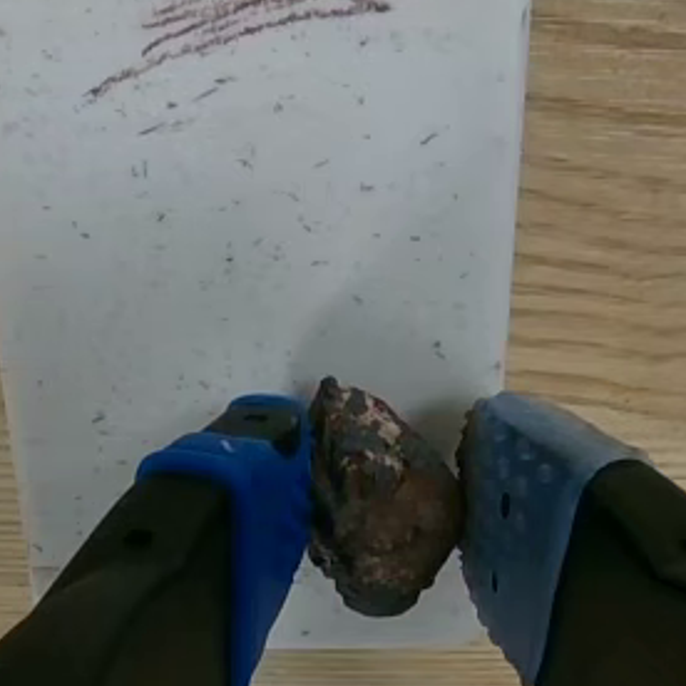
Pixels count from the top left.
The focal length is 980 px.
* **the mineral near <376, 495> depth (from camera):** 13.3 centimeters
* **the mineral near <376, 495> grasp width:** 2.1 centimeters
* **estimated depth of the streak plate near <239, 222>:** 10.8 centimeters
